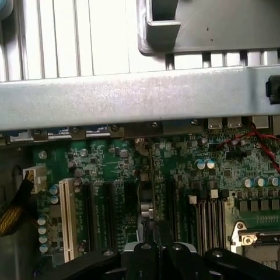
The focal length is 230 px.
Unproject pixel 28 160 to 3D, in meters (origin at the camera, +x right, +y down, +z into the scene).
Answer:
(-0.113, 0.021, 0.232)

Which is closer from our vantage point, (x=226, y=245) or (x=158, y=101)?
(x=158, y=101)

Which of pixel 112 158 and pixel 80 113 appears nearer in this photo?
pixel 80 113

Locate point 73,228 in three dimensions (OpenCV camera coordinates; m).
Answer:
(-0.065, 0.087, 0.222)

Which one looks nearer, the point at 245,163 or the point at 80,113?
the point at 80,113

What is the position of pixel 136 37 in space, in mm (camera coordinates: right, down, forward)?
(-3, -110, 244)

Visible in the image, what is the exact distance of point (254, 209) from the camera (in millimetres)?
222

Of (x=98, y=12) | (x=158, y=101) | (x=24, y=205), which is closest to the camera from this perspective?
(x=158, y=101)

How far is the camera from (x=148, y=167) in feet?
0.752

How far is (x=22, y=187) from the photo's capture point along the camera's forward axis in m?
0.181

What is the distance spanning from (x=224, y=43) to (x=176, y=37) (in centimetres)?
5.0

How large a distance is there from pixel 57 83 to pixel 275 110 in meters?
0.075

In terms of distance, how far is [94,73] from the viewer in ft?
0.797

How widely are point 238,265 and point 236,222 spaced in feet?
0.509

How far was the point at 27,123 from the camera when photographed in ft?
0.255

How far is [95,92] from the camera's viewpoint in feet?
0.252

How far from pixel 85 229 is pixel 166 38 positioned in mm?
207

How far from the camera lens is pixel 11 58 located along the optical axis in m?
0.245

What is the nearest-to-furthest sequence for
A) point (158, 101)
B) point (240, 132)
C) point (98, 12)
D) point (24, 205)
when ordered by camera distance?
point (158, 101)
point (24, 205)
point (240, 132)
point (98, 12)

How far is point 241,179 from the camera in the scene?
0.228 meters

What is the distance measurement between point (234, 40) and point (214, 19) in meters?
0.031

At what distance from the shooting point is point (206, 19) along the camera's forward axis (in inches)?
9.46

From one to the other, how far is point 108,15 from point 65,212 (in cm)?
20.9
